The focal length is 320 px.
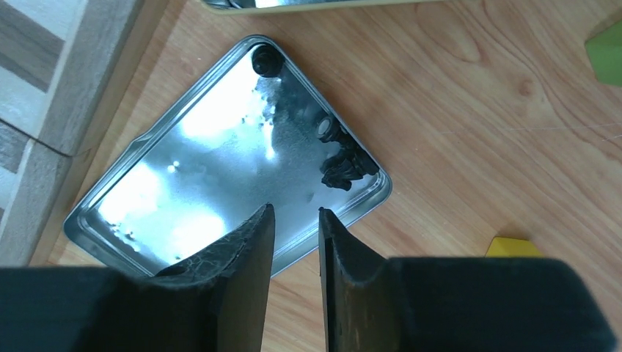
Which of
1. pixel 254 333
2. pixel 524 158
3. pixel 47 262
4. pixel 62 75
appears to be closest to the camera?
pixel 254 333

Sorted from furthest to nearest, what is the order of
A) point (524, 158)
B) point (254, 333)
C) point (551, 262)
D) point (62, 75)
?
point (524, 158) → point (62, 75) → point (254, 333) → point (551, 262)

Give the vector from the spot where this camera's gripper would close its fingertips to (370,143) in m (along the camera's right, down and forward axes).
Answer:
(0.042, -0.036, 0.036)

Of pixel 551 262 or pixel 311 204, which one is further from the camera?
pixel 311 204

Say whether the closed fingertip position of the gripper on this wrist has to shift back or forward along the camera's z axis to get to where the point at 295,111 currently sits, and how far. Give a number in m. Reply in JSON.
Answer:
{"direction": "forward", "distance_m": 0.028}

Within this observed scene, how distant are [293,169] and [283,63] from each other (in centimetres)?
6.3

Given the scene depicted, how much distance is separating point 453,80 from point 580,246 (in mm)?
153

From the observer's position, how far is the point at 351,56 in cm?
16.4

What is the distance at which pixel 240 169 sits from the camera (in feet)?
0.642

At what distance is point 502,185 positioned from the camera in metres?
0.193

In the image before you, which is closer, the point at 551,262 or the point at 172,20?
the point at 551,262

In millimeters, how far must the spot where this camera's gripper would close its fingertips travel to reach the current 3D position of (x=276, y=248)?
82

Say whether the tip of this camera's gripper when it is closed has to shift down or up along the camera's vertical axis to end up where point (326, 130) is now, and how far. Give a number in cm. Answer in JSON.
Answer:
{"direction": "up", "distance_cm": 4.3}

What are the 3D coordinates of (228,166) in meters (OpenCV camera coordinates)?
(-0.049, -0.005, 0.195)

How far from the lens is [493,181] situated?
0.632ft

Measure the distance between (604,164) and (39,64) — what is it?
30.8 centimetres

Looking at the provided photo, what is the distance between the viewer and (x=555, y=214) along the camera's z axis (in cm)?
20.1

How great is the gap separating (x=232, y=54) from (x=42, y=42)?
0.085 meters

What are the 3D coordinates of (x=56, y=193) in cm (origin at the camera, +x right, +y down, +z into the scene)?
(-14.6, 1.1, 18.1)

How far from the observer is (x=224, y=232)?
219 millimetres

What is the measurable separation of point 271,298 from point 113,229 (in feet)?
0.415

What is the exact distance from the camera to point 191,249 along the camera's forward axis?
0.227 meters

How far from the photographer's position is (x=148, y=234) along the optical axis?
22.2 cm

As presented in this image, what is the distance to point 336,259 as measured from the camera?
82 mm

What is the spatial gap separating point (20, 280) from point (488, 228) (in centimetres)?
23.2

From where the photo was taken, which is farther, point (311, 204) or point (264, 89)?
point (311, 204)

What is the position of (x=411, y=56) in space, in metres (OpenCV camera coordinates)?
(0.054, -0.061, 0.163)
